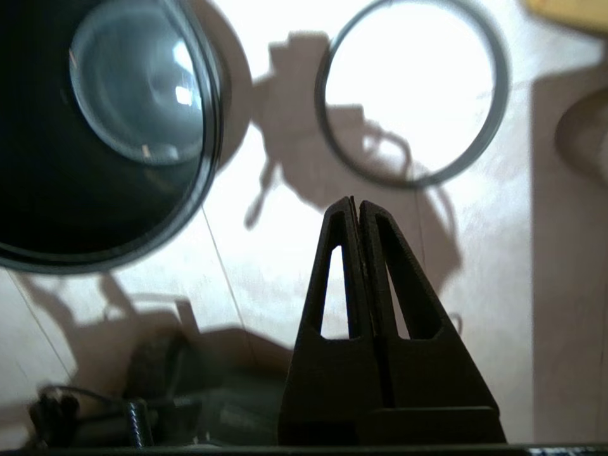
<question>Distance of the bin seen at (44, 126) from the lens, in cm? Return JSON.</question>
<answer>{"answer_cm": 45.9}</answer>
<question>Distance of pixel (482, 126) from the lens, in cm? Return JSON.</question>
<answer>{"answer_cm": 55.9}</answer>
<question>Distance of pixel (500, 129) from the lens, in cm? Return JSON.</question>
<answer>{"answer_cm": 56.2}</answer>
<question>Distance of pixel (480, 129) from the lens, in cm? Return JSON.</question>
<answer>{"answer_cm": 56.1}</answer>
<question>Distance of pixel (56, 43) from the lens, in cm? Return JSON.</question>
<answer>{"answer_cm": 47.0}</answer>
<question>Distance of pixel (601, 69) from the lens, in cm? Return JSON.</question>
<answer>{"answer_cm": 53.6}</answer>
